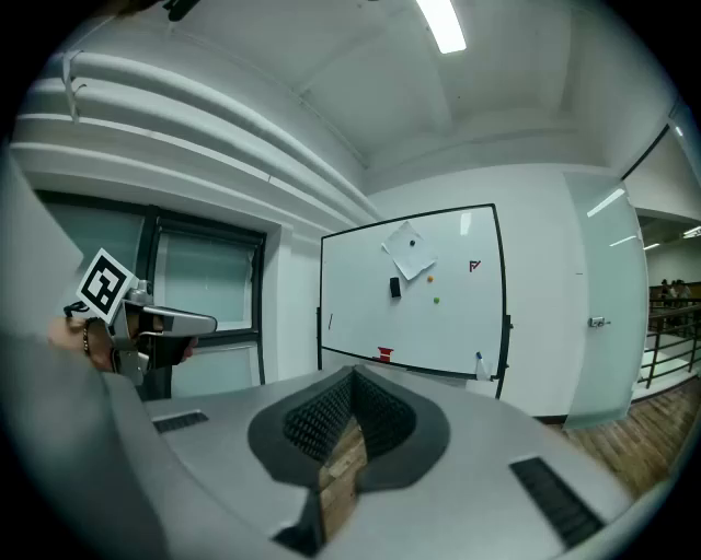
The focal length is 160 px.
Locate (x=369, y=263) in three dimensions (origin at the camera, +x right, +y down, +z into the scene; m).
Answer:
(0.108, -0.128, 1.069)

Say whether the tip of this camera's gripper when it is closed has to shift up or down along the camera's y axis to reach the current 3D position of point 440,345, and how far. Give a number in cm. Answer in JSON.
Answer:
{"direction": "down", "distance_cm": 28.0}

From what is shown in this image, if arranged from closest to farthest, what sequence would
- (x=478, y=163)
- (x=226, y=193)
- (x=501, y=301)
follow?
(x=501, y=301), (x=226, y=193), (x=478, y=163)

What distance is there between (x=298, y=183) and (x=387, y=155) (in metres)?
1.75

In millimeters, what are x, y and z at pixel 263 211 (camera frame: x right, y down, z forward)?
(-670, -532, 1094)

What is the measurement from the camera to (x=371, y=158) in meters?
2.15

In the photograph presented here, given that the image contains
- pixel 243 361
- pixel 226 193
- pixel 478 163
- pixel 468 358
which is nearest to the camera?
pixel 468 358

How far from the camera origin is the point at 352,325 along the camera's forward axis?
1.11m

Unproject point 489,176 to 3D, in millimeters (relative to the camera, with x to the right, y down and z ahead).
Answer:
(1393, -1090, 1236)

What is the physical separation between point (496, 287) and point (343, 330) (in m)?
0.97

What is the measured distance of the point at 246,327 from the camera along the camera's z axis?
1.29m

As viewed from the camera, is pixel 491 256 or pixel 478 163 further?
pixel 478 163

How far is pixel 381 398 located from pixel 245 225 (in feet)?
4.90

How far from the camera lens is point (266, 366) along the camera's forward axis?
1231 millimetres

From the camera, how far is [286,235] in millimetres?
1259

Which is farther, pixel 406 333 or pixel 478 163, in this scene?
pixel 478 163

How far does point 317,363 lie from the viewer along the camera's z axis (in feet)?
4.65

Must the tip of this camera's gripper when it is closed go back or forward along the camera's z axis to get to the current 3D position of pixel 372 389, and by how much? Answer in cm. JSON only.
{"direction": "back", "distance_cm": 2.4}

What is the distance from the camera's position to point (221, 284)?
113.9 cm

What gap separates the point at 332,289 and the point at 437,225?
0.83 m

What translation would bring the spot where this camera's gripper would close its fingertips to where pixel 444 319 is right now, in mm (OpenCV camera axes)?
(483, 143, 686)

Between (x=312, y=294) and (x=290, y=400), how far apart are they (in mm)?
1442

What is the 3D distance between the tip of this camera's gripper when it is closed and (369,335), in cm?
97.3

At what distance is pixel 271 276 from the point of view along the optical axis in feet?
4.08

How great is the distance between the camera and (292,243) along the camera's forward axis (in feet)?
4.32

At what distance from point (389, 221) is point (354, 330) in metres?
0.76

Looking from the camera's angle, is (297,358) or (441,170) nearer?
(297,358)
